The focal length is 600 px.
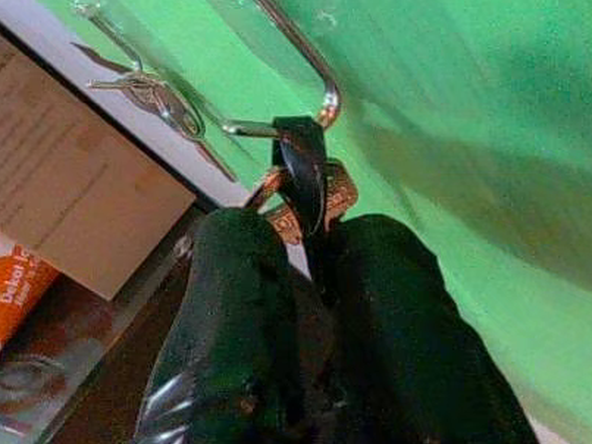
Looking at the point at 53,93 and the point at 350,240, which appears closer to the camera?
the point at 350,240

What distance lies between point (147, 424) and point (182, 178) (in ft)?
1.943

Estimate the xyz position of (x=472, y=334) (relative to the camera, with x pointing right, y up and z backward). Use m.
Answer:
(0.021, -0.013, -0.075)

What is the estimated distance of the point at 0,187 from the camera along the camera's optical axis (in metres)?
0.559

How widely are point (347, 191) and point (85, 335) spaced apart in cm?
63.3

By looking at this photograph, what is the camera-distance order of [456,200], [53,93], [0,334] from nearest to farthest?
1. [456,200]
2. [53,93]
3. [0,334]

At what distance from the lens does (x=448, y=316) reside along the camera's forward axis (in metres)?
0.074

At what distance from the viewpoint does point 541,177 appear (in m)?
0.080

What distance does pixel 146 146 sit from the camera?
2.029ft

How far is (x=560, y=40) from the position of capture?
0.058 meters

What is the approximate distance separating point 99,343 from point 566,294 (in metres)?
0.603

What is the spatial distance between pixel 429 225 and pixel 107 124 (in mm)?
511

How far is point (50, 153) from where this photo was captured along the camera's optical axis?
0.566 meters

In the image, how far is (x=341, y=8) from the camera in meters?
0.077

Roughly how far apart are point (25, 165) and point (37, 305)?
0.278 meters

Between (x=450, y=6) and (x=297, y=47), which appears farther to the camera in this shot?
(x=297, y=47)

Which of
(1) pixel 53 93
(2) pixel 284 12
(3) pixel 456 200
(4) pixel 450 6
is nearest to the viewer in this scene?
(4) pixel 450 6

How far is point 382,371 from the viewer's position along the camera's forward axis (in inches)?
2.66

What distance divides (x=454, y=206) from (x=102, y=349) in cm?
59.0

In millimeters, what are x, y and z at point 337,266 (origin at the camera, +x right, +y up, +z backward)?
(6, -6, -85)

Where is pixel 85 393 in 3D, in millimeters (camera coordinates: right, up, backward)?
(-221, -180, -629)

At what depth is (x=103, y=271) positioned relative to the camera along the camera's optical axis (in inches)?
25.09

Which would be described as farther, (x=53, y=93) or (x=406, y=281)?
(x=53, y=93)
